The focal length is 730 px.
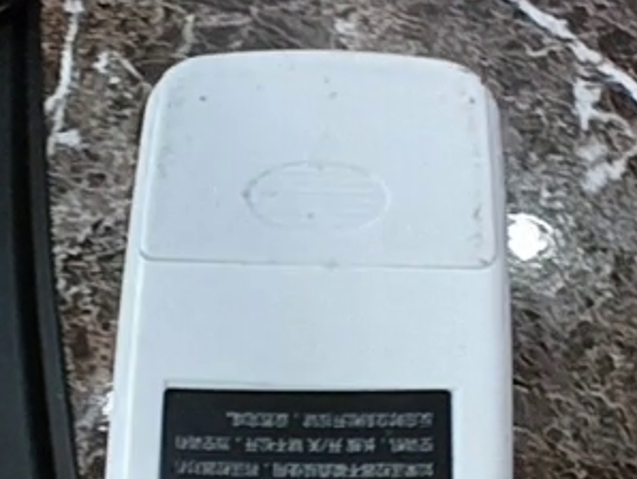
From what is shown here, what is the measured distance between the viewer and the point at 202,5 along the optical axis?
0.315m

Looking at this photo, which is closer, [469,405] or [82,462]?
[469,405]

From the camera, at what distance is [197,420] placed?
9.0cm

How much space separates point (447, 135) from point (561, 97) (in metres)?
0.150

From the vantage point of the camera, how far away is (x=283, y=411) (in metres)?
0.091

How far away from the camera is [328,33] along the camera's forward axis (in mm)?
281

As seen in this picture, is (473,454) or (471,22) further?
(471,22)

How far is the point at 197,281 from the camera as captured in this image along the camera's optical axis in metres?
0.097

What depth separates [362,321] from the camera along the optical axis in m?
0.094

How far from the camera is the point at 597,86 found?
232 mm

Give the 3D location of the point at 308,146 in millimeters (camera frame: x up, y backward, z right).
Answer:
(13, -103, -1)

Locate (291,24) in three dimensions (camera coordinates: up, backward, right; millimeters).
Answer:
(87, -290, -11)

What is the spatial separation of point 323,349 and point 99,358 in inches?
6.92

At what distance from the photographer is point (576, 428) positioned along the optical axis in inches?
7.40

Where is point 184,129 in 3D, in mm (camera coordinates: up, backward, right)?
(16, -104, -19)

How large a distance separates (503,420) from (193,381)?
0.132 ft

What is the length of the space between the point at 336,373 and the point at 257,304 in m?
0.014

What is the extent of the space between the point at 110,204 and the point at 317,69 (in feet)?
0.623

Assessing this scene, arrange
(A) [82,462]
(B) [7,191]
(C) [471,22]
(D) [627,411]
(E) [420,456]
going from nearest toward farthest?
(E) [420,456] < (D) [627,411] < (A) [82,462] < (C) [471,22] < (B) [7,191]

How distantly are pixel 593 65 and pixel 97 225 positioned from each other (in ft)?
0.633

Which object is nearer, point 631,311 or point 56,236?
point 631,311

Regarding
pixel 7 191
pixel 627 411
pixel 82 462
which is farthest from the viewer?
pixel 7 191

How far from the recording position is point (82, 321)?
10.15 inches
